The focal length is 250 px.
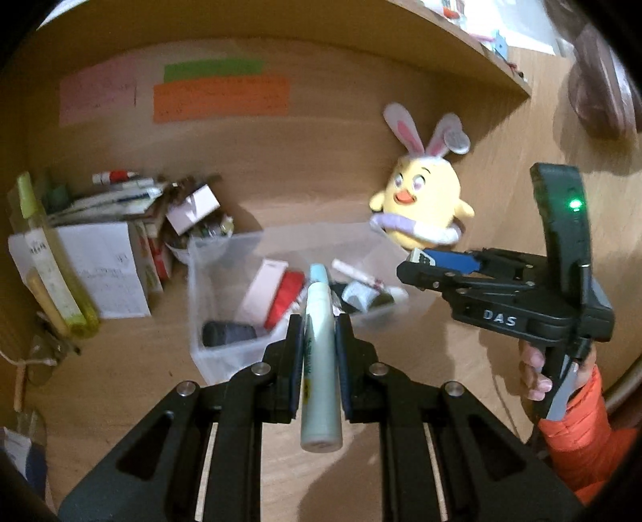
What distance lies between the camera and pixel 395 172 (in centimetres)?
43.1

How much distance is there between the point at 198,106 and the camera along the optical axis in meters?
0.274

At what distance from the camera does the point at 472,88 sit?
1.052ft

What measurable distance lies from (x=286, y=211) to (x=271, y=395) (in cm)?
39.6

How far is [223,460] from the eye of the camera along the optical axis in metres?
0.040

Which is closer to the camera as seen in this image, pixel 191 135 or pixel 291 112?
pixel 191 135

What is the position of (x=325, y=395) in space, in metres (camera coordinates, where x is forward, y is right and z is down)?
(0.087, 0.002, 0.053)

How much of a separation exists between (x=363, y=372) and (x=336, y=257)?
0.992ft

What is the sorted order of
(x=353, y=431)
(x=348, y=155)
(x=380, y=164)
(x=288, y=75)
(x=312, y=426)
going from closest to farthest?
(x=312, y=426) < (x=353, y=431) < (x=288, y=75) < (x=348, y=155) < (x=380, y=164)

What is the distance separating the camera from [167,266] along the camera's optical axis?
0.975ft

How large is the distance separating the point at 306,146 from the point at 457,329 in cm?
36.9

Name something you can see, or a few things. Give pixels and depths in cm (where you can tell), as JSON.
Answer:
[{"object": "clear bin", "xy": [225, 353]}, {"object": "pale tube", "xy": [319, 361], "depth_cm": 10.1}]

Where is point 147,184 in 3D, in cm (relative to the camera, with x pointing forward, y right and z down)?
(25.2, -22.6, -9.9)

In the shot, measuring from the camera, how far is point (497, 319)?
0.110 meters

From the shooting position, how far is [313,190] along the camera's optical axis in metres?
0.439

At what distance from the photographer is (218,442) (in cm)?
4.5

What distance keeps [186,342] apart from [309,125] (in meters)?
0.364

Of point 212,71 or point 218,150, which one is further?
point 218,150
